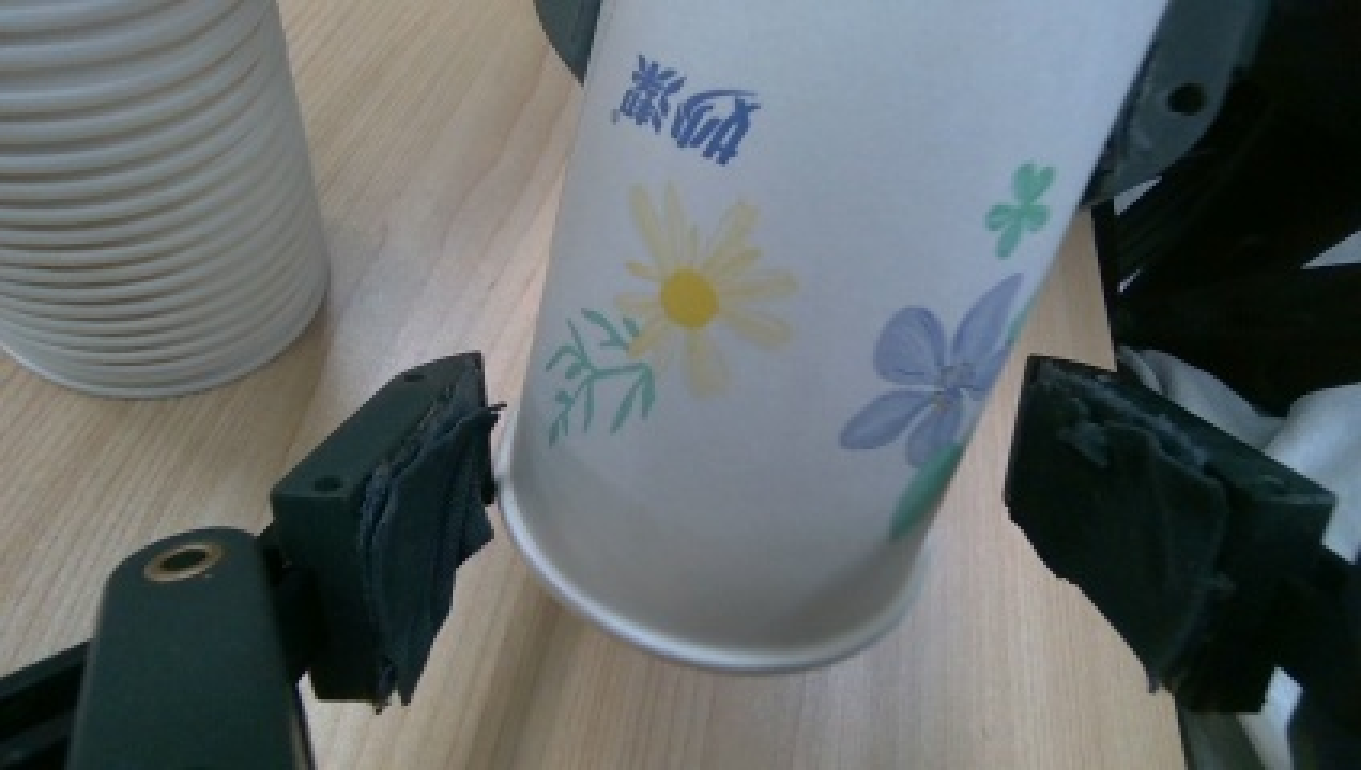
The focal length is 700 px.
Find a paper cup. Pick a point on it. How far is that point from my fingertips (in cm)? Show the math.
Where the fingertips would meet: pixel (740, 431), depth ≈ 11.4 cm
Paper cup: pixel (832, 158), depth ≈ 6.5 cm
Ahead = object depth − fingertip depth = 6.5 − 11.4 = -4.9 cm
Right of the fingertips ≈ 0.5 cm
Down from the fingertips ≈ -2.9 cm
Straight-line distance = √(ahead² + right² + down²) = √((-4.9)² + 0.5² + (-2.9)²) = 5.7 cm
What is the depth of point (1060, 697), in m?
0.19
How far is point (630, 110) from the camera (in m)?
0.07
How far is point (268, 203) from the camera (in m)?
0.14
